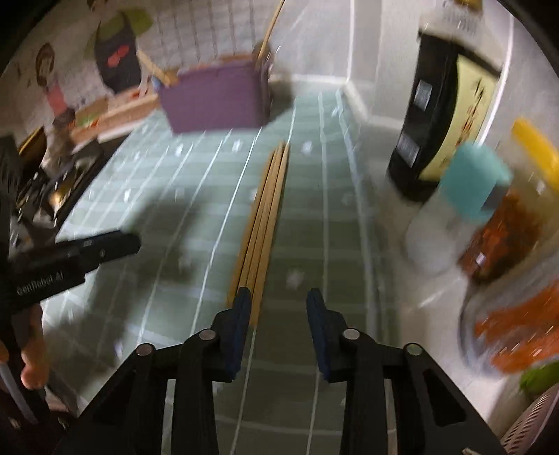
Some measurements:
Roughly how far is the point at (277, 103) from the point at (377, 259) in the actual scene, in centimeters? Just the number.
36.0
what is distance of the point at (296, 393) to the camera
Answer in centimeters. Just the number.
11.9
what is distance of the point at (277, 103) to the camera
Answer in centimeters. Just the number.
36.9
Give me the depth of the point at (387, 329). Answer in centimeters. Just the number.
13.1
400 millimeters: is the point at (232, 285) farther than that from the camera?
nope
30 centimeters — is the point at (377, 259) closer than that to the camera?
yep
